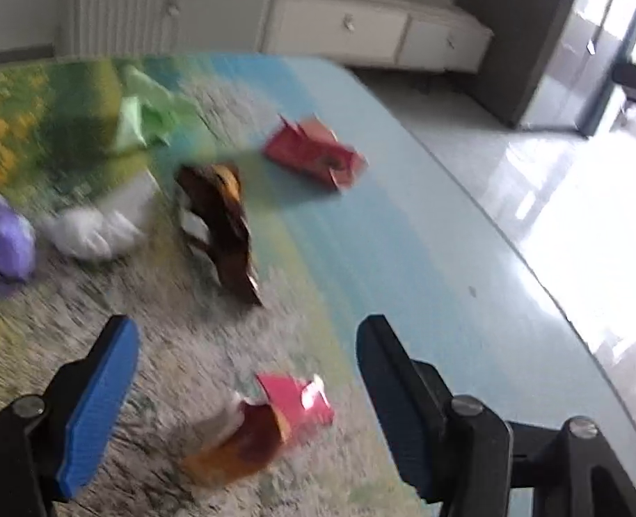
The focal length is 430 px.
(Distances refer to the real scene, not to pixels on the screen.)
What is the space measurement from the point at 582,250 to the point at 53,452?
5.375ft

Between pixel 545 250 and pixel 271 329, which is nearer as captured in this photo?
pixel 271 329

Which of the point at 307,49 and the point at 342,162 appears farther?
the point at 307,49

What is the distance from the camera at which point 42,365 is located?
0.574 ft

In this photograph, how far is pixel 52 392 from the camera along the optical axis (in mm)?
75

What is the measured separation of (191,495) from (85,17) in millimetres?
1176

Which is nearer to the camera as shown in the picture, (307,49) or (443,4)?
(307,49)

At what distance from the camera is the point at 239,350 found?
8.63 inches

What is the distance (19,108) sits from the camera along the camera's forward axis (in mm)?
294

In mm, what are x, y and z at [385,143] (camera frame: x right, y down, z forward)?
(69, -111, 407)

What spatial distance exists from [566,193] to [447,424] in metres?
1.88

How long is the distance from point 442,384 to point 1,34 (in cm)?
156.3

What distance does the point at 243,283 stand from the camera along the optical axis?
231 millimetres

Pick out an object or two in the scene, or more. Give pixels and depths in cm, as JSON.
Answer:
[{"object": "table", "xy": [498, 298], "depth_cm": 30.6}, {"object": "crumpled red-and-orange wrapper", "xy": [265, 426], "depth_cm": 16.6}]

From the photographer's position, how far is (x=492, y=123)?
72.70 inches

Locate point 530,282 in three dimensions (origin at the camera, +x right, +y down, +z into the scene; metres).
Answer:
(0.181, 0.024, 0.331)

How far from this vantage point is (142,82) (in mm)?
291

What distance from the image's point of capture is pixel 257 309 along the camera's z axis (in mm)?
240
